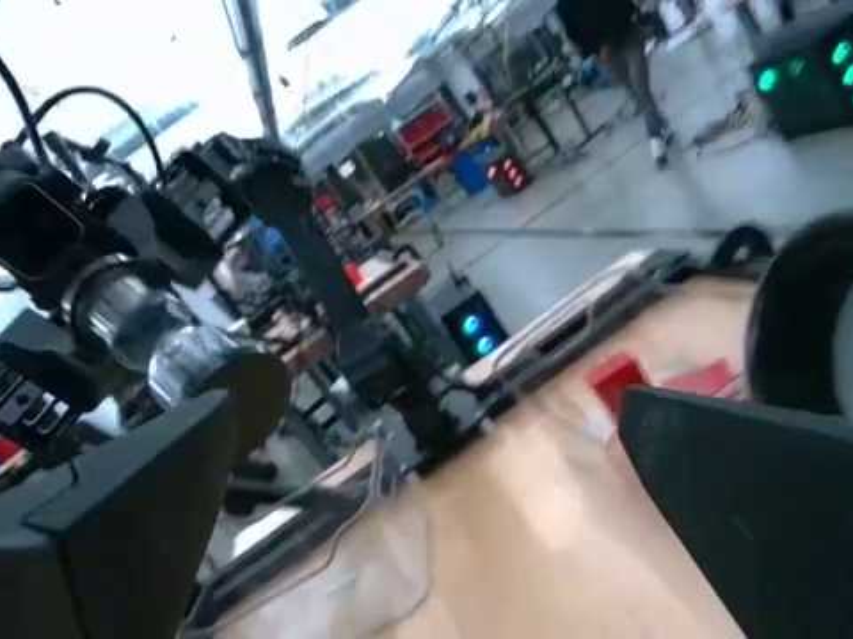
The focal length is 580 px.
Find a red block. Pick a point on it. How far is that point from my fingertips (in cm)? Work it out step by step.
Where the fingertips would meet: pixel (438, 416), depth ≈ 10.9 cm
Red block: pixel (626, 371), depth ≈ 51.6 cm
Forward = object depth − fingertip depth = 51.6 − 10.9 = 40.7 cm
Right of the fingertips ≈ 20.8 cm
Down from the fingertips ≈ 3.0 cm
Distance = √(forward² + right² + down²) = √(40.7² + 20.8² + 3.0²) = 45.8 cm
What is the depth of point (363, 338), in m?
0.666
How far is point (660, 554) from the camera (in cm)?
38.7
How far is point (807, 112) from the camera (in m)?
3.103
